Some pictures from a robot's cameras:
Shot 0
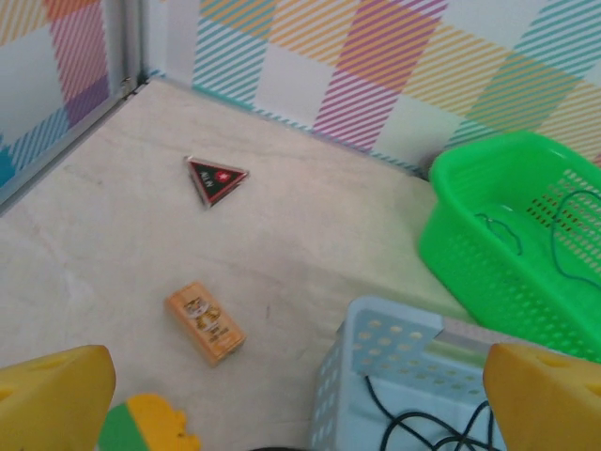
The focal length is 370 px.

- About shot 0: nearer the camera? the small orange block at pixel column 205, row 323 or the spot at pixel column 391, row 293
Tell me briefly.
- That's the small orange block at pixel column 205, row 323.
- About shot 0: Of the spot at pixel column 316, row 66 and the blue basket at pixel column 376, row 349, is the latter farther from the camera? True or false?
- false
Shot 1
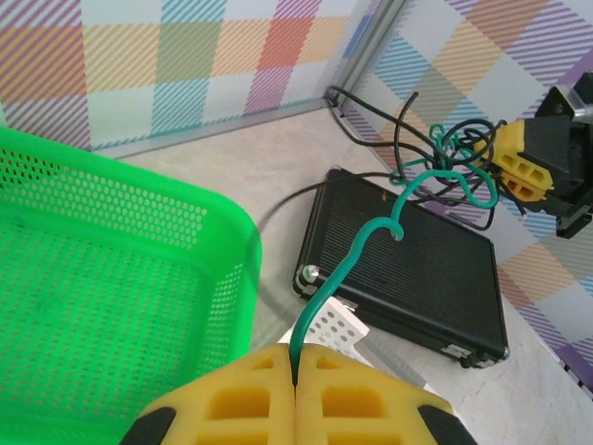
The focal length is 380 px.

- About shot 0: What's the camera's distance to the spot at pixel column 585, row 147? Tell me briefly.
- About 45.8cm.
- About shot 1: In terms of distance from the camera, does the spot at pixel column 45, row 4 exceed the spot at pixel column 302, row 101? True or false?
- false
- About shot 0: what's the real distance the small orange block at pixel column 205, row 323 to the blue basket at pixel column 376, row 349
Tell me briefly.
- Just about 12.1cm.
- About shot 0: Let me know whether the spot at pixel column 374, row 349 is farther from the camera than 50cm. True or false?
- false
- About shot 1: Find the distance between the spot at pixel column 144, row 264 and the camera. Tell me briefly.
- The depth is 44.2cm.
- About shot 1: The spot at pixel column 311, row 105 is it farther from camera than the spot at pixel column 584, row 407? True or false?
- true
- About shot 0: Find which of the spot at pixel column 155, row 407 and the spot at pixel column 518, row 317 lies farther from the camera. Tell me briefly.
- My answer is the spot at pixel column 518, row 317.
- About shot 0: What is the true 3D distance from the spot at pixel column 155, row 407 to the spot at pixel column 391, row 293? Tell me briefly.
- That's roughly 22.5cm.
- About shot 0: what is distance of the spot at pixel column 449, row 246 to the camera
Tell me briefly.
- The depth is 33.3cm.
